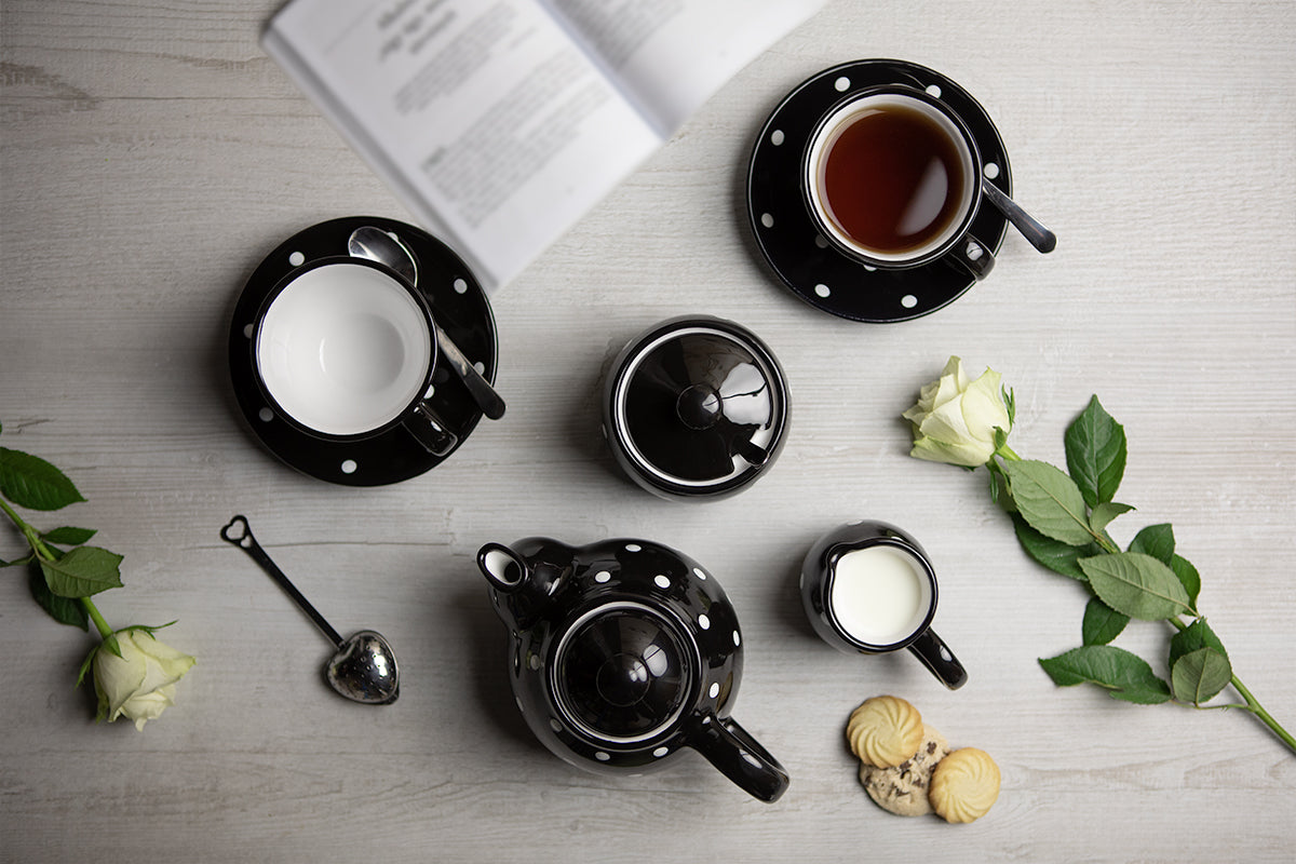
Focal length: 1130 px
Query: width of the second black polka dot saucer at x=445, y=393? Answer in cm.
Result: Roughly 15.5 centimetres.
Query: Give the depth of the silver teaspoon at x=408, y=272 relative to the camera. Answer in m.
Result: Roughly 0.645 metres.
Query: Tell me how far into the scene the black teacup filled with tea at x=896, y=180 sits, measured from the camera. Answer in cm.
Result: Roughly 64.8 centimetres.
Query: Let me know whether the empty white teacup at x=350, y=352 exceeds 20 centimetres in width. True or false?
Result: False.
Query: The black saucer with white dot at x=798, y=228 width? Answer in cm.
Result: Roughly 15.3 centimetres.
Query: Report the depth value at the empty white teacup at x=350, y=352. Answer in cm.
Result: Roughly 63.1 centimetres.
